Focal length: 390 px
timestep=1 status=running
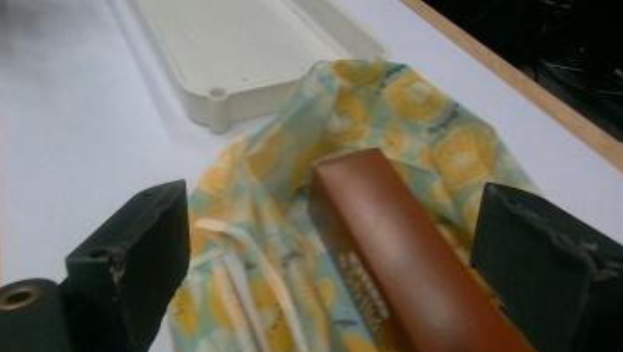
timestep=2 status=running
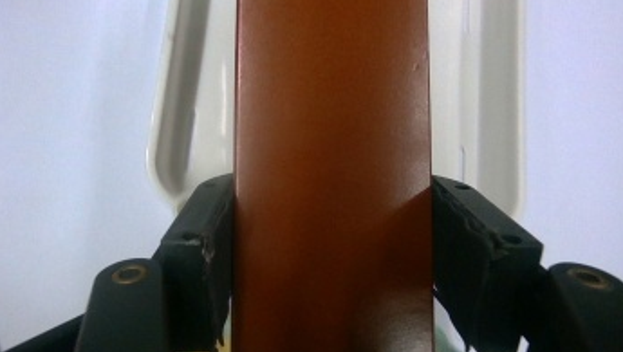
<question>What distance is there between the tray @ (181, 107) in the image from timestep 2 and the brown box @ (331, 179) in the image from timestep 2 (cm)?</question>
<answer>16.5 cm</answer>
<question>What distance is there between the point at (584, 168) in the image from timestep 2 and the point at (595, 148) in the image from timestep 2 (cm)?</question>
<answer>1.8 cm</answer>
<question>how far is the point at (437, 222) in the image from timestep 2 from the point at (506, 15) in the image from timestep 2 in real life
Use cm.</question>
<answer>22.1 cm</answer>
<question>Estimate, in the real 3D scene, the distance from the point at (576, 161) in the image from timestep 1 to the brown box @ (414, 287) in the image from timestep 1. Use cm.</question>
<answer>28.3 cm</answer>
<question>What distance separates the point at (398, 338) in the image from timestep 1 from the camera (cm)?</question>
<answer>19.8 cm</answer>
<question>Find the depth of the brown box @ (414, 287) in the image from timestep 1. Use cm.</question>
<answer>20.1 cm</answer>
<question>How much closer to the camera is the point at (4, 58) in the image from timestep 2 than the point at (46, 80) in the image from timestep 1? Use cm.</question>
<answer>13.7 cm</answer>
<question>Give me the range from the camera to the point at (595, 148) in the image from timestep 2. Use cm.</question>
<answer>29.8 cm</answer>
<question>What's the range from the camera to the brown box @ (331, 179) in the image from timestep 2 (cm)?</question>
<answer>8.1 cm</answer>
